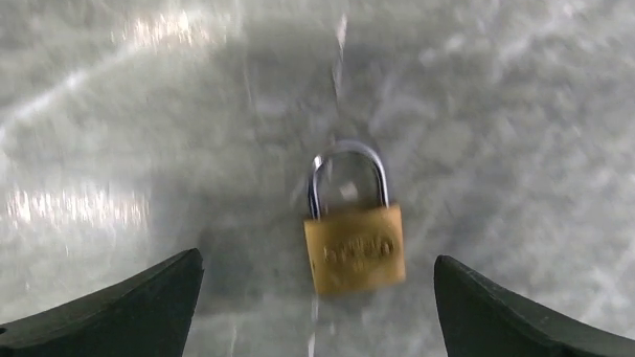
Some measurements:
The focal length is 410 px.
Compute the depth of the brass padlock @ (x=354, y=246) in camera coordinates. -> 6.0 inches or so.
How far left or right should I steer the arm to line up with the brass padlock @ (x=354, y=246)? -> Roughly 0.5 inches to the right.
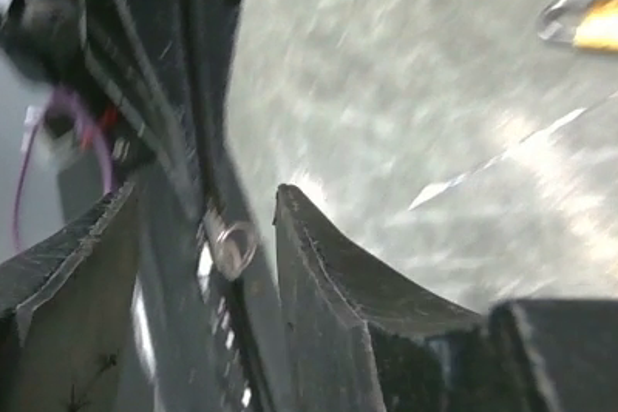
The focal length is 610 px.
Compute the depth of the small brass padlock @ (x=612, y=23) in camera coordinates. -> 14.1 inches or so.
How far left or right should I steer the arm to line up with the small brass padlock @ (x=612, y=23)? -> Roughly 9.2 inches to the right.
